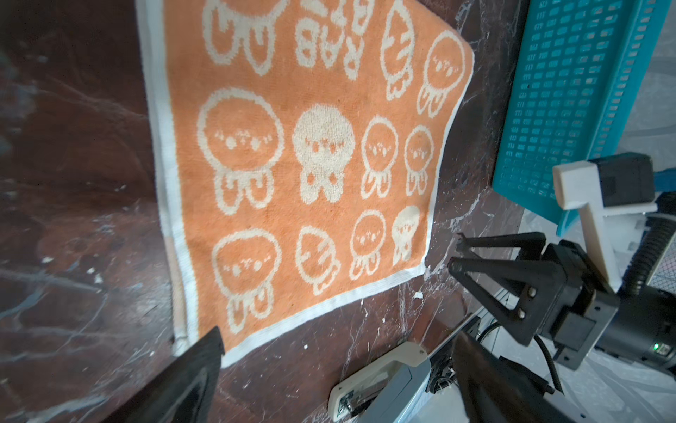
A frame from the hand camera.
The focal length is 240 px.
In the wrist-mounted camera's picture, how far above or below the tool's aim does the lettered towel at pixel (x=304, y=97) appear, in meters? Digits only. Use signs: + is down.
-0.080

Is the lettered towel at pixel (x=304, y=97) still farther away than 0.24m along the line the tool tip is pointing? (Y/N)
N

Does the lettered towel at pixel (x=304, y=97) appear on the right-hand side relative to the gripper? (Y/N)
N

